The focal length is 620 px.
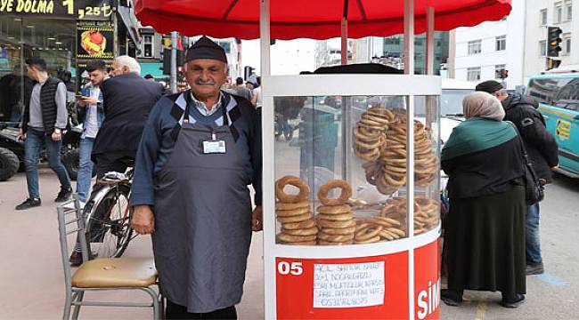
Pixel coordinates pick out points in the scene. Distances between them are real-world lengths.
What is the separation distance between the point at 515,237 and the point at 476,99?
1098mm

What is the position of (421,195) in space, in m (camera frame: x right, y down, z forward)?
(0.75, 0.20, 3.54)

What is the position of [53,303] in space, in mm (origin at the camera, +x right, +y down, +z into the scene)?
(-1795, 1096, 4742)

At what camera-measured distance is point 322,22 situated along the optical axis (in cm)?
555

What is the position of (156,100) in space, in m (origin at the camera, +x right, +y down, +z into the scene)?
(-1.23, -0.56, 5.75)

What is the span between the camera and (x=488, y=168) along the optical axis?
4621 mm

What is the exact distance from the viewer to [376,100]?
324 centimetres

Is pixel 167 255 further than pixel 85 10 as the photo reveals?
No

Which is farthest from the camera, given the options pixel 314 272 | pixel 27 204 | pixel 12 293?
pixel 27 204

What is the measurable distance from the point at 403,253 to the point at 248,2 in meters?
2.31

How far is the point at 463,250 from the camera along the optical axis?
15.7 feet

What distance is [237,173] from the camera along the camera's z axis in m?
3.33

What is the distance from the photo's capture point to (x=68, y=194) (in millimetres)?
8484

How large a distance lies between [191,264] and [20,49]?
38.0 feet

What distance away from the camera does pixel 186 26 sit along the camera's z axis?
4.89 meters

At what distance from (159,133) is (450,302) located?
283 cm

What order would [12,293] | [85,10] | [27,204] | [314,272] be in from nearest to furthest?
[314,272], [12,293], [27,204], [85,10]

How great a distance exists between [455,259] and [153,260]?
7.71ft

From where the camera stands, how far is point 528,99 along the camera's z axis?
5.98m

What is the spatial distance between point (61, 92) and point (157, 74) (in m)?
28.3

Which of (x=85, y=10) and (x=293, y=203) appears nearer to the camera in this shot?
(x=293, y=203)

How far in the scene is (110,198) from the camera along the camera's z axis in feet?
18.1

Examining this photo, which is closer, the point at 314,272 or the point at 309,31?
the point at 314,272
